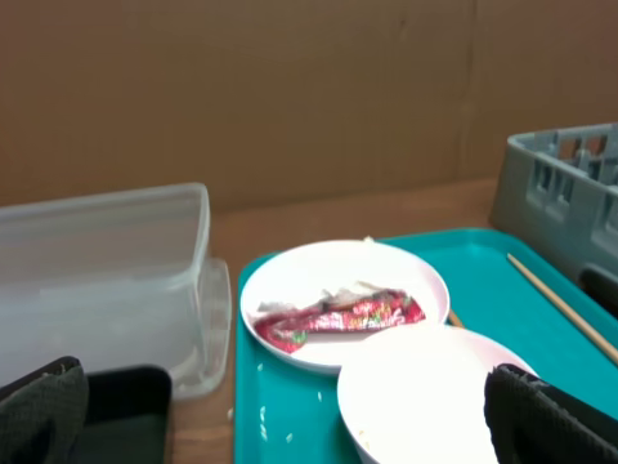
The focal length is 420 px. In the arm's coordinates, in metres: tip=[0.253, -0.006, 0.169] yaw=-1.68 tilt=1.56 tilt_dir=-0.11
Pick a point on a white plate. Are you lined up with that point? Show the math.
White plate: at (319, 266)
Where the gripper would land if it went straight down: below the picture
Error right in the picture ≈ 0.020 m
Error up in the picture ≈ 0.313 m
Picture right, in the arm's axes = (cos(yaw), sin(yaw)) = (cos(-1.68), sin(-1.68)) = (-0.109, -0.994)
Picture up, in the arm's axes = (-sin(yaw), cos(yaw)) = (0.994, -0.109)
Move = error right · picture right + error up · picture up = 0.020 · (-0.109, -0.994) + 0.313 · (0.994, -0.109) = (0.309, -0.054) m
Goal = tip + move = (0.253, -0.006) + (0.309, -0.054) = (0.562, -0.060) m
Distance to move = √(0.309² + (-0.054)²) = 0.314 m
Lined up (within 0.02 m)? 0.314 ≥ 0.02, so no
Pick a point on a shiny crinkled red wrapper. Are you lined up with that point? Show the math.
Shiny crinkled red wrapper: at (377, 311)
Where the gripper would land if it went straight down: below the picture
Error right in the picture ≈ 0.063 m
Error up in the picture ≈ 0.212 m
Picture right, in the arm's axes = (cos(yaw), sin(yaw)) = (cos(-1.68), sin(-1.68)) = (-0.109, -0.994)
Picture up, in the arm's axes = (-sin(yaw), cos(yaw)) = (0.994, -0.109)
Move = error right · picture right + error up · picture up = 0.063 · (-0.109, -0.994) + 0.212 · (0.994, -0.109) = (0.204, -0.086) m
Goal = tip + move = (0.253, -0.006) + (0.204, -0.086) = (0.457, -0.092) m
Distance to move = √(0.204² + (-0.086)²) = 0.221 m
Lined up (within 0.02 m)? 0.221 ≥ 0.02, so no
